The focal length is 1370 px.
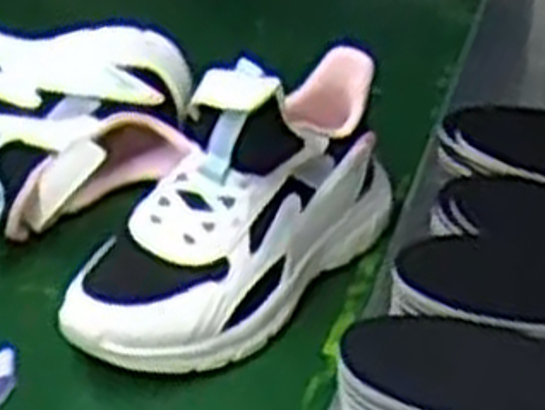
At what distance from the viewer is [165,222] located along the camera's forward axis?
2.560 ft

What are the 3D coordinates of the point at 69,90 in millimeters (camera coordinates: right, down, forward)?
(-133, -75, 907)

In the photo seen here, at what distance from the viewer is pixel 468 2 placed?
129.0 centimetres

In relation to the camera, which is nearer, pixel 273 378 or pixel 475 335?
pixel 475 335

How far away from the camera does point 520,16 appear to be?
1.176 m

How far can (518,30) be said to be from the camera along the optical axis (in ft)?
3.885

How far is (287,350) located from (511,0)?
19.09 inches

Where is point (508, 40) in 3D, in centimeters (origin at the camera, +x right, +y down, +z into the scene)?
(20.6, -14.3, 119.3)

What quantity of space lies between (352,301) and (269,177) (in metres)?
0.109

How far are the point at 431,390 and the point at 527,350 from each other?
0.217ft

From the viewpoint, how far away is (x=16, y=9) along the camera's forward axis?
1.334 metres

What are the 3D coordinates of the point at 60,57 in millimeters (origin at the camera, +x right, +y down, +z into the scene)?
(-139, -97, 909)

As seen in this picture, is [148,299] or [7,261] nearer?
[148,299]

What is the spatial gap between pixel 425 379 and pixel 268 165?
0.164 meters

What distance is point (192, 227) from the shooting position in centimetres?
77.4

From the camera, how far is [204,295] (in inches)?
29.29

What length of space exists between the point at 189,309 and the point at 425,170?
268mm

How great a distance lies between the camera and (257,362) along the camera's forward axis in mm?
795

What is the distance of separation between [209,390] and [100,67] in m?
0.255

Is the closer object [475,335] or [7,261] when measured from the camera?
[475,335]

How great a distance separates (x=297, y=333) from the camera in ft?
2.712
